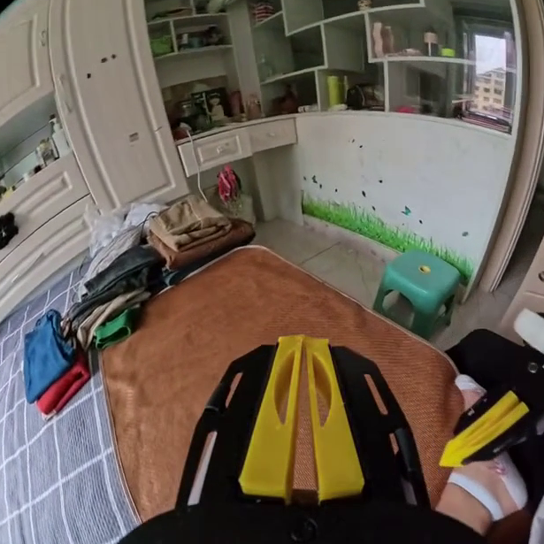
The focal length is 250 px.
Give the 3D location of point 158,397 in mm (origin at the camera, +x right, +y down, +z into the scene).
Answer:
(-421, 417, 763)

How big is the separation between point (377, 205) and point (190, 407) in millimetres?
2220

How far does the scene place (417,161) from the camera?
1682 millimetres

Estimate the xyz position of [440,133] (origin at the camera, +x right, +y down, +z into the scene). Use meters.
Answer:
(1.128, -1.093, 1.437)

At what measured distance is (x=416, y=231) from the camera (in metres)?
1.972

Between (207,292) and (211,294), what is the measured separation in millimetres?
34

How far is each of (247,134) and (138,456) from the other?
95.99 inches

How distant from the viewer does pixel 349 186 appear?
2.357 metres

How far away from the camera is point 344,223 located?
2.643 metres

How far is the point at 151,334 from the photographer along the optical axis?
102.8 cm

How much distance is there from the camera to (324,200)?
107.28 inches

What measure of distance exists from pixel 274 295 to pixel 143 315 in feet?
2.196

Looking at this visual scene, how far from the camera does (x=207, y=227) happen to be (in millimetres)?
1408

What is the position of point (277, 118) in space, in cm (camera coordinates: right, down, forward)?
(0.7, -157.0, 234.4)

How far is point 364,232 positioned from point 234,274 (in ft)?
5.653

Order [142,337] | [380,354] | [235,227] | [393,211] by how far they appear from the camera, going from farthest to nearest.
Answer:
[393,211]
[235,227]
[142,337]
[380,354]

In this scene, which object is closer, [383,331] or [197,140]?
[383,331]

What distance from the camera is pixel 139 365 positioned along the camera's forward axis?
90.0 centimetres

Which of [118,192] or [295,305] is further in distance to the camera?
[118,192]

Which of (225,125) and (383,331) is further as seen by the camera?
(225,125)

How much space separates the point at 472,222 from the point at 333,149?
1434mm

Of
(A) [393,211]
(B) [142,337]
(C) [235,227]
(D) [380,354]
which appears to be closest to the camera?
(D) [380,354]

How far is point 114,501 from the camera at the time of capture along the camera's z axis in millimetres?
459
